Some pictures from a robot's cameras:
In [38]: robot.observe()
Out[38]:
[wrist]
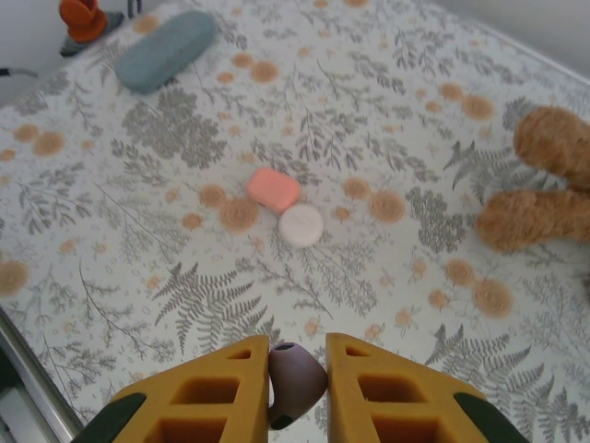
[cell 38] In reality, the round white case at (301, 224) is 4.9 cm wide.
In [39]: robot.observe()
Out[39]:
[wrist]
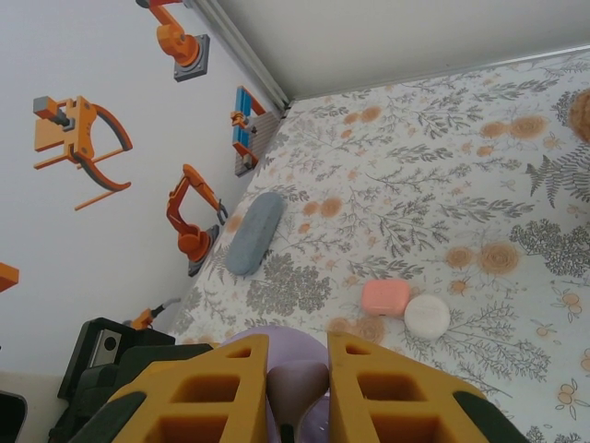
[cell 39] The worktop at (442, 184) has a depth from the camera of 50.1 cm.
